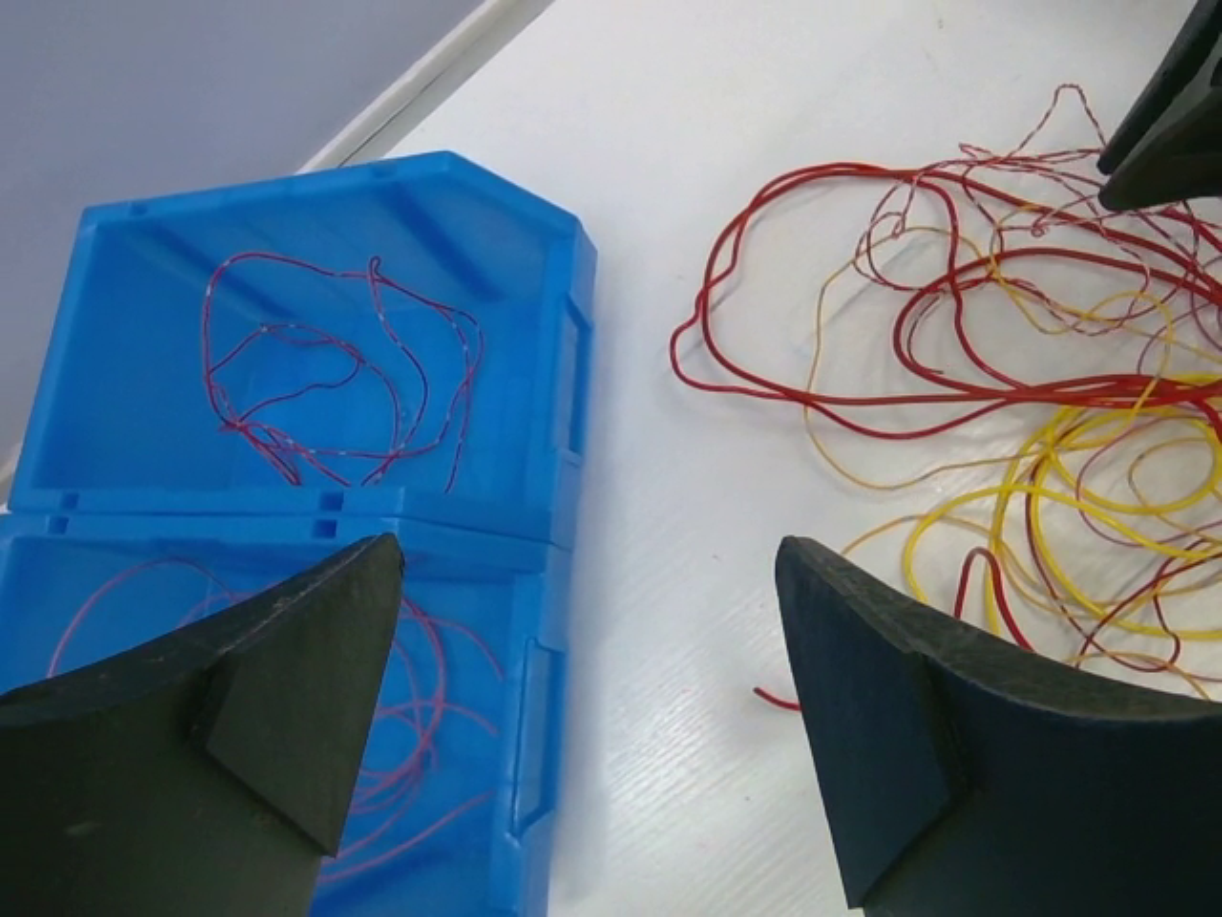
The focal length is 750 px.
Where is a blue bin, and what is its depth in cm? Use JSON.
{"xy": [128, 438], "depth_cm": 36.3}
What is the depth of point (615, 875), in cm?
32.0
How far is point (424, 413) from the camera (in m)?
0.402
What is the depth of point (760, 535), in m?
0.339
